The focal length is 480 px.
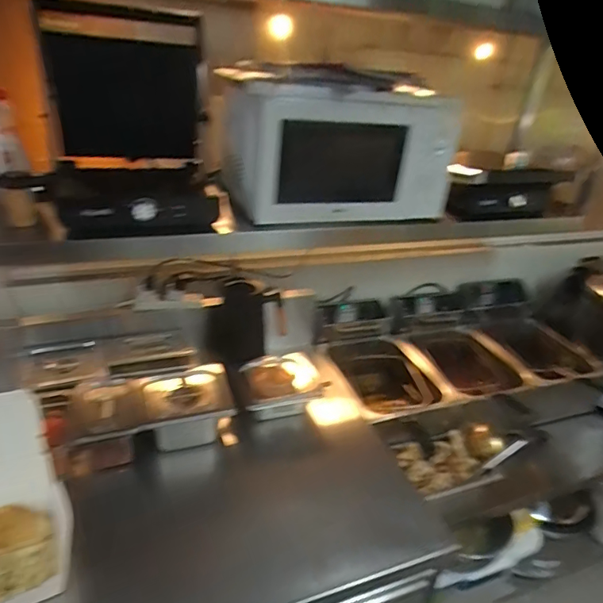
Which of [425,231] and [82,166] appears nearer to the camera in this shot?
[82,166]

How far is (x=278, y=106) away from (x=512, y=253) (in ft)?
4.04

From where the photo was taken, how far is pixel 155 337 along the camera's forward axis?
1.13 meters

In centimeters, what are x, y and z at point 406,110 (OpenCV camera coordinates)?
(20.1, -36.4, 91.1)

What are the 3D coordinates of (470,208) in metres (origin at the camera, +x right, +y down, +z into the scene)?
(0.390, -0.215, 1.103)

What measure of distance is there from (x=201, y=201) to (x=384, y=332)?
743mm

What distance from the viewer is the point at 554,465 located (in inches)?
50.43

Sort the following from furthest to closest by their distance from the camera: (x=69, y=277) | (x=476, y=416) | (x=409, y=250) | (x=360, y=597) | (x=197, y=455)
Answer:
(x=409, y=250)
(x=476, y=416)
(x=69, y=277)
(x=197, y=455)
(x=360, y=597)

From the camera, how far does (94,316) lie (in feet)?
3.62

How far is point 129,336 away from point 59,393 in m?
0.23

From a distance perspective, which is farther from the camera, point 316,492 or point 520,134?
point 520,134

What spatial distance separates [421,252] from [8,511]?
1.21m

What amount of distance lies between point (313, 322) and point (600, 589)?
1520 millimetres

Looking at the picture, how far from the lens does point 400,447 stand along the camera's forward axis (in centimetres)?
115.2

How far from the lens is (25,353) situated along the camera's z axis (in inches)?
41.19

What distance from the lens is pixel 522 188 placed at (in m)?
1.11

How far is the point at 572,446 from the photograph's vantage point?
4.503ft

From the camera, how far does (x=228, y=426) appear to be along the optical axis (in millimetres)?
999

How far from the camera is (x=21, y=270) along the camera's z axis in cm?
108.2

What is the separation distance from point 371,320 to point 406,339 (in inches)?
5.99

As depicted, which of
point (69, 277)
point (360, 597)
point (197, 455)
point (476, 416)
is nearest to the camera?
point (360, 597)

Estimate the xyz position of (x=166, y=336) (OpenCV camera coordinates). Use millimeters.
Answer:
(-330, 86, 1164)

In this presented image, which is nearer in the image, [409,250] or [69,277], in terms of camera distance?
[69,277]
